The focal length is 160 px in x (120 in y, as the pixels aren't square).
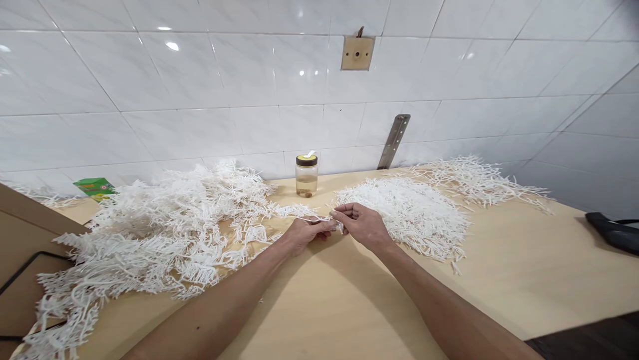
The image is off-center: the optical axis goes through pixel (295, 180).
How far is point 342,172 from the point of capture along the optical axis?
727 millimetres

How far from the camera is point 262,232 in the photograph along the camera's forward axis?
15.51 inches

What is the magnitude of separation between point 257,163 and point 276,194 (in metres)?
0.190

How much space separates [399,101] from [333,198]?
1.638 ft

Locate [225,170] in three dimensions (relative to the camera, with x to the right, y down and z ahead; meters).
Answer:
(-0.234, -0.045, 0.532)

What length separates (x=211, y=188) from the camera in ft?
1.495

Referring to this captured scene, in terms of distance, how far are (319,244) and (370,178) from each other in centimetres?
43.0

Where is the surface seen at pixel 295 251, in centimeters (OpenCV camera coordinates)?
(0.2, 19.0, 32.0)

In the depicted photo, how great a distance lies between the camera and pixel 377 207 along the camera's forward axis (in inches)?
16.95

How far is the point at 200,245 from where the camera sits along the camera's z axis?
35.3 centimetres

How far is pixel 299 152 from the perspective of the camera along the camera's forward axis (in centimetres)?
61.8

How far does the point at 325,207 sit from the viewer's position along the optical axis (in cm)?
49.5

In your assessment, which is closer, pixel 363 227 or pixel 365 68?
pixel 363 227

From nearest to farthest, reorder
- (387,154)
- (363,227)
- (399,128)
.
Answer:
(363,227) → (399,128) → (387,154)

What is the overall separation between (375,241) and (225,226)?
1.217 ft

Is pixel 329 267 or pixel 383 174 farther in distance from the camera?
pixel 383 174

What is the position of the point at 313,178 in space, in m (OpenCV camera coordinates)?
(0.059, -0.010, 0.511)

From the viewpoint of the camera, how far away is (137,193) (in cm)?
46.3

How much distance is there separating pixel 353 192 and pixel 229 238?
1.345 feet

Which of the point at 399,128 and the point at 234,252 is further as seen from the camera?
the point at 399,128

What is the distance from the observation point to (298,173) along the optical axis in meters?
0.492

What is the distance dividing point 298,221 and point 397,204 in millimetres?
307

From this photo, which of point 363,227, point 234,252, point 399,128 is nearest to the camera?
point 363,227
